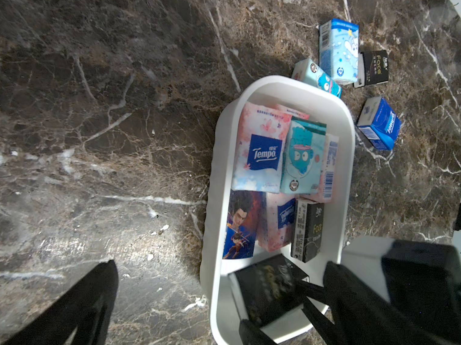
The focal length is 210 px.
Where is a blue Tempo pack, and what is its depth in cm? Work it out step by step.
Position in the image: (379, 122)
Edges: (364, 105), (395, 140)
Size in the image = sqrt((395 - 364)^2 + (140 - 105)^2) = 47 px
Real size ≈ 7.5 cm
Distance from the camera = focal length * real size / size in the image = 210 * 7.5 / 47 = 33.5 cm
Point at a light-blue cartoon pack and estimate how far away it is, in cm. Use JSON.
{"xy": [306, 136], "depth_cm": 20.3}
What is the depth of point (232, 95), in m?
0.23
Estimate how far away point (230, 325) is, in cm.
19.5
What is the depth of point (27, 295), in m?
0.17
